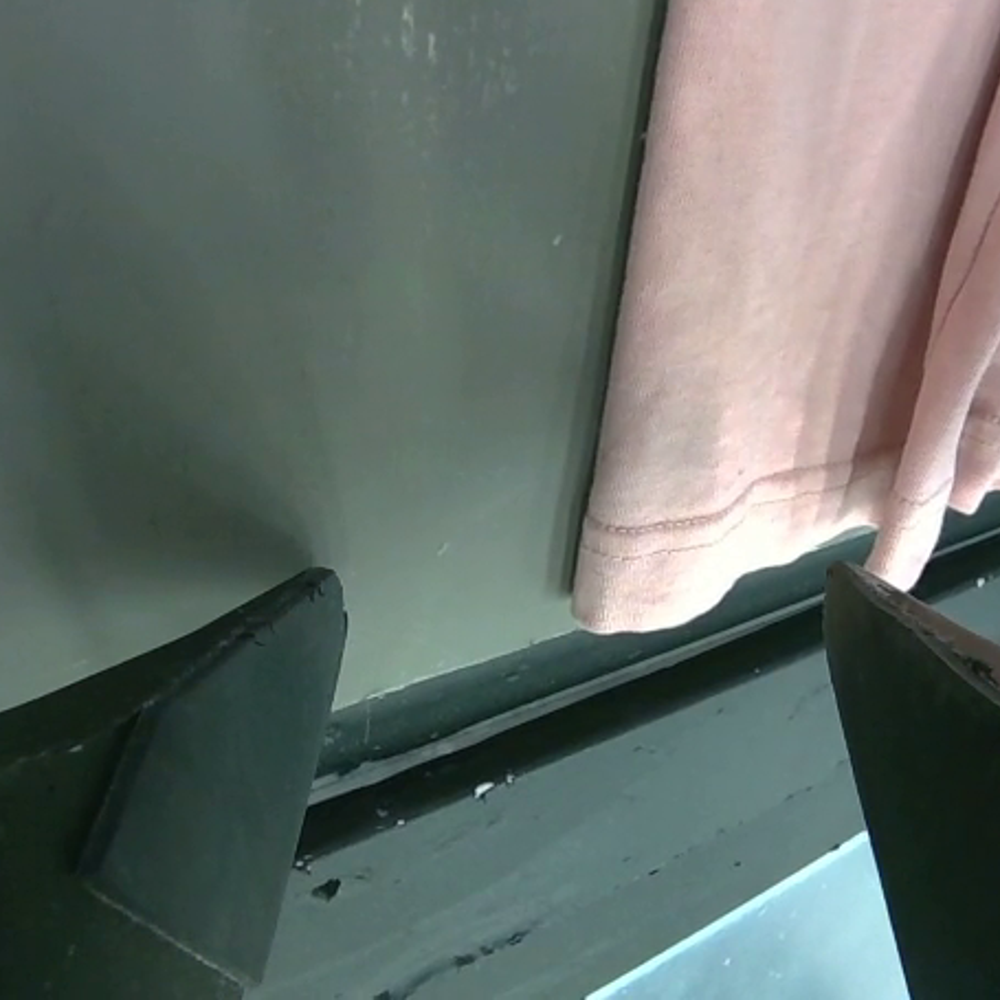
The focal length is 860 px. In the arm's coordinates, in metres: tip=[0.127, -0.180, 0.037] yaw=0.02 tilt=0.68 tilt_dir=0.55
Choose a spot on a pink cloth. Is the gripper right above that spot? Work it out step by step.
Pink cloth: at (946, 170)
Going straight down, the gripper lands at: (503, 514)
Gap right in the picture ≈ 0.107 m
Gap up in the picture ≈ 0.053 m
Picture right, in the arm's axes = (cos(yaw), sin(yaw)) = (cos(0.02), sin(0.02)) = (1.000, 0.020)
Picture up, in the arm's axes = (-sin(yaw), cos(yaw)) = (-0.020, 1.000)
Move = gap right × picture right + gap up × picture up = 0.107 × (1.000, 0.020) + 0.053 × (-0.020, 1.000) = (0.106, 0.055) m
Target = tip + move = (0.127, -0.180) + (0.106, 0.055) = (0.233, -0.125) m
Distance to move = √(0.106² + 0.055²) = 0.119 m
Lined up (within 0.02 m)? 0.119 ≥ 0.02, so no
